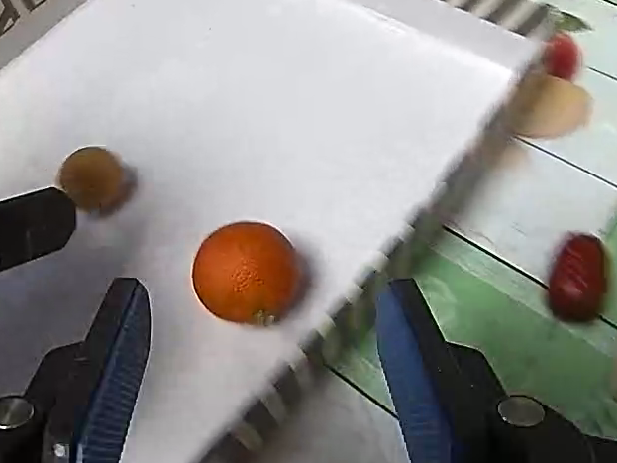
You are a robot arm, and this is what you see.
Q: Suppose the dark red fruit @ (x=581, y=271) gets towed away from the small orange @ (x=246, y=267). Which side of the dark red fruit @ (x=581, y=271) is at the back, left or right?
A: left
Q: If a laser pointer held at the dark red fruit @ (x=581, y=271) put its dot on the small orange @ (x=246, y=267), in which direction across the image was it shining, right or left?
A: left
